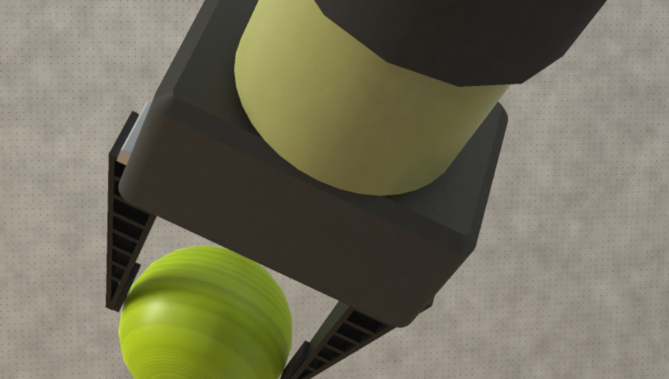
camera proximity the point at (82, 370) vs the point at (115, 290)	point at (115, 290)
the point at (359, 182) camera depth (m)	0.30
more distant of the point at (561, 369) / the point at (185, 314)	point at (561, 369)
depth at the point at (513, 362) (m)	2.67
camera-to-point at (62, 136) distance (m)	2.38
